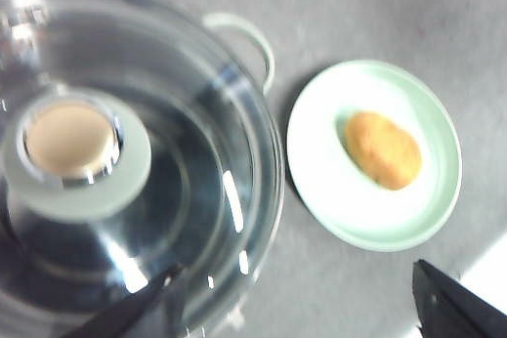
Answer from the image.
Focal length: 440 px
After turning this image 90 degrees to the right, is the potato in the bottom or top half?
bottom
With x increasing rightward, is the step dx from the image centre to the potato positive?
yes
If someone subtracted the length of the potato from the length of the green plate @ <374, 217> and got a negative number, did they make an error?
yes
